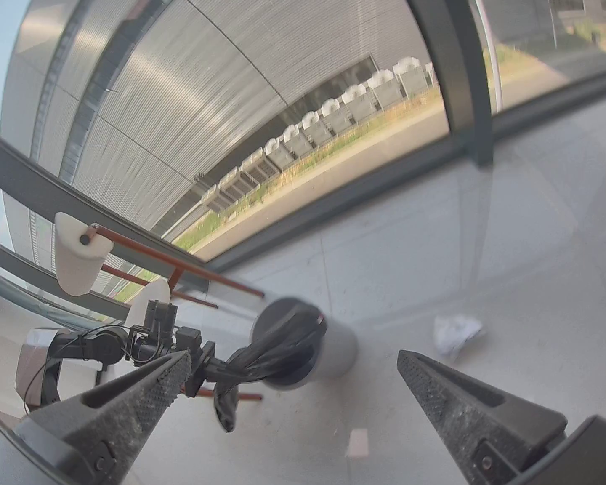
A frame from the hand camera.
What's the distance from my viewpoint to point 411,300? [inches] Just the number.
22.7

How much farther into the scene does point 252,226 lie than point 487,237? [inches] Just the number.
20.9

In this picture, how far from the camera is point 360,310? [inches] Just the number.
25.8

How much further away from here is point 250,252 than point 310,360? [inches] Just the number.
25.2

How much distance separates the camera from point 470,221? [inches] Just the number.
22.4

